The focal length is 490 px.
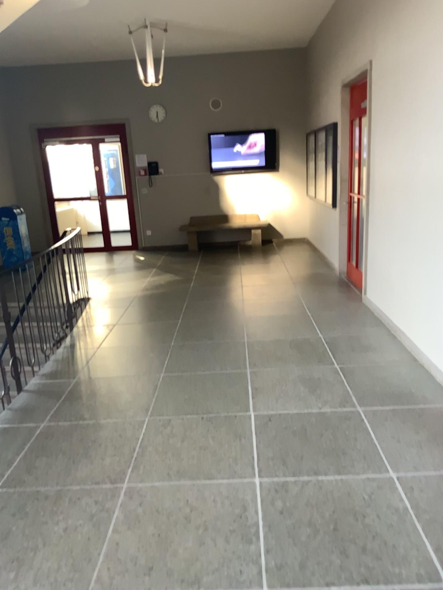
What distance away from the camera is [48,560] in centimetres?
209

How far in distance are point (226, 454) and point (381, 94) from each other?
3.50m

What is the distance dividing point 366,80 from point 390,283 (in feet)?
6.70

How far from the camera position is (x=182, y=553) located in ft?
6.82

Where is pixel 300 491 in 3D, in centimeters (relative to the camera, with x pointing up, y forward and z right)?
(-98, 242, 38)

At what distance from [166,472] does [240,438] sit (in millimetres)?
509

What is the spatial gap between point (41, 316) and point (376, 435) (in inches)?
134

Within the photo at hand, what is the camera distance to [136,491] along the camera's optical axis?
2492mm

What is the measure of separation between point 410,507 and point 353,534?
34 cm

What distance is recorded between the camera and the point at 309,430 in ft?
9.64

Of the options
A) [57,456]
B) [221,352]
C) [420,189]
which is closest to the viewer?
[57,456]

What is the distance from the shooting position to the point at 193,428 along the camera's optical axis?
3.04 metres

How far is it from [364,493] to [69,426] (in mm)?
1862

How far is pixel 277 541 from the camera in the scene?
212 cm

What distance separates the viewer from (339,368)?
3.77 meters

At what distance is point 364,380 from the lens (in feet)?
11.6

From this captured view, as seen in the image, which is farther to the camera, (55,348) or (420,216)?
(55,348)

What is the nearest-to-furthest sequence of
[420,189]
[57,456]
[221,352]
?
[57,456]
[420,189]
[221,352]

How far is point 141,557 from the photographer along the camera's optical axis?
2.07m

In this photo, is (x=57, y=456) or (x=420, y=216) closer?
(x=57, y=456)

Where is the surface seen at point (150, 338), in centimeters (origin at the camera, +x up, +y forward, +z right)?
(-43, 463, -69)

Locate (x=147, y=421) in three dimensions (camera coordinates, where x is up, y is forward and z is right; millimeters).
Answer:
(-830, 3150, -482)
